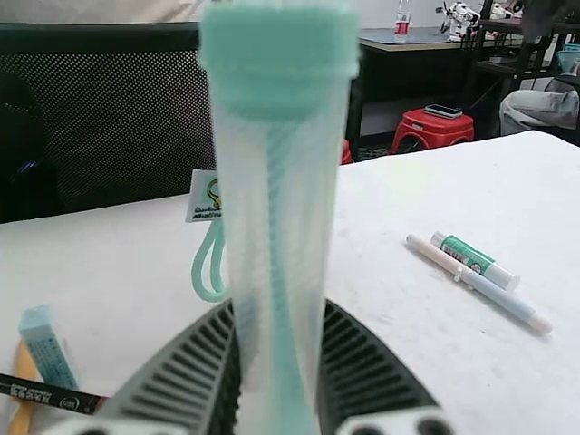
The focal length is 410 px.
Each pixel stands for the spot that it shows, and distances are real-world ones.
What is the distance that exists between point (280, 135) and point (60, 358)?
210 mm

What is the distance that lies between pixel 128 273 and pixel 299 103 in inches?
11.57

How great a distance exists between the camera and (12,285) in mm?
359

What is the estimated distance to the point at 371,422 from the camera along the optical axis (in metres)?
0.110

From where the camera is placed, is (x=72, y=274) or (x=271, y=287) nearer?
(x=271, y=287)

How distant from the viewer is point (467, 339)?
274 mm

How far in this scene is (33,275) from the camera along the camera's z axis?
368 millimetres

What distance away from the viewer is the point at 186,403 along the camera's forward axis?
0.121m

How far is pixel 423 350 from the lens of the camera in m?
0.270

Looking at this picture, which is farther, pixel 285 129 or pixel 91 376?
pixel 91 376

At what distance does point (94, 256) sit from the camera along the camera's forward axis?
0.384 m

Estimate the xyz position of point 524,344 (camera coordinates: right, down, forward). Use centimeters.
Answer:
(15.1, 8.2, 26.7)

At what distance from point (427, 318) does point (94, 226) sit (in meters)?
0.338

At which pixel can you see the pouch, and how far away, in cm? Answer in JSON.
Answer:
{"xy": [276, 181], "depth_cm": 12.6}

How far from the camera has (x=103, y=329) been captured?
306mm

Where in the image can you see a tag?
(207, 198)

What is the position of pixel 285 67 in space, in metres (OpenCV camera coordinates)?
(-0.002, -0.041, 0.112)

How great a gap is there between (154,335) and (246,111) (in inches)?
9.01

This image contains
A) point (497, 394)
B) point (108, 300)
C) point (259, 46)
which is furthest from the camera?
point (108, 300)
